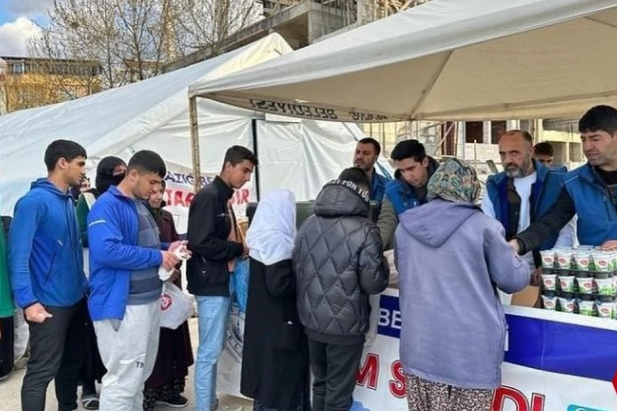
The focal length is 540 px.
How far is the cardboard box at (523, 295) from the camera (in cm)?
252.5
